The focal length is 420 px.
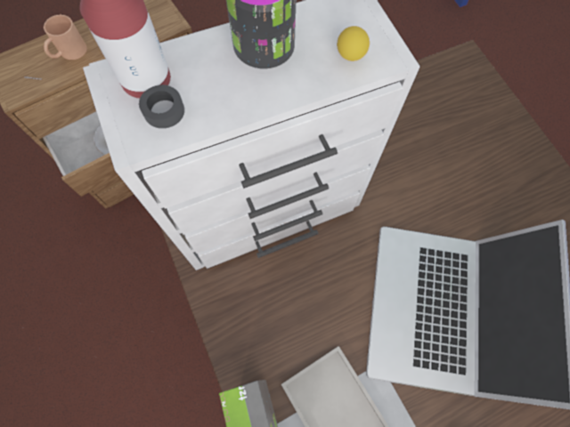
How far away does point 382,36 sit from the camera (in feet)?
1.898

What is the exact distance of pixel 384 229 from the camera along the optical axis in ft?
3.221

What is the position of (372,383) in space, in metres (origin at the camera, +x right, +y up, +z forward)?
(0.183, -0.354, 0.872)

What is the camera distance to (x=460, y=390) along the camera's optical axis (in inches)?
33.68

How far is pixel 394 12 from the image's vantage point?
2.304 m

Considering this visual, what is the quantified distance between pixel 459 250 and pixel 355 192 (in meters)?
0.289

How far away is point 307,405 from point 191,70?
0.668m

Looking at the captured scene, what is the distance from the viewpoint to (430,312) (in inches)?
35.87

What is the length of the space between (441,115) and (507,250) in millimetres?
413

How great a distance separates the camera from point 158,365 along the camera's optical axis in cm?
164.6

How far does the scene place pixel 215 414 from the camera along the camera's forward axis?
1584mm

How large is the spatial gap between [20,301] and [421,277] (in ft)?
5.220

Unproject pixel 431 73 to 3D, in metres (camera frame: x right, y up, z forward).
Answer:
(0.408, 0.390, 1.161)

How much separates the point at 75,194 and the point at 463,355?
1698mm

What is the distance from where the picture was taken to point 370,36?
57.9 cm

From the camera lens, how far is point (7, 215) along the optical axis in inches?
73.50

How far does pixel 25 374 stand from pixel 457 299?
1.589 meters

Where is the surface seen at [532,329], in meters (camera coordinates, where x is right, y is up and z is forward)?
(0.468, -0.220, 0.781)
